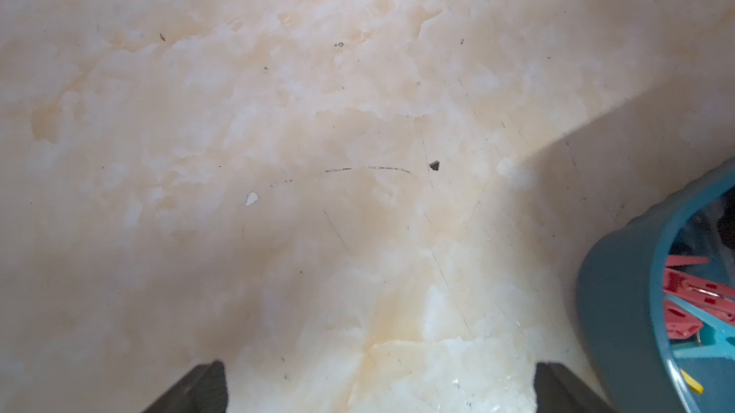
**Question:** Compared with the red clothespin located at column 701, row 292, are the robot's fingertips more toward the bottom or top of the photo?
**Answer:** bottom

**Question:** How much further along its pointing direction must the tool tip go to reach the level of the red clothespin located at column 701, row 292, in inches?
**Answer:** ~3.2 inches

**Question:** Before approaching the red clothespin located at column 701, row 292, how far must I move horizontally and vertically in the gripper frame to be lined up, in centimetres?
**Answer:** right by 17.6 centimetres; down by 4.7 centimetres

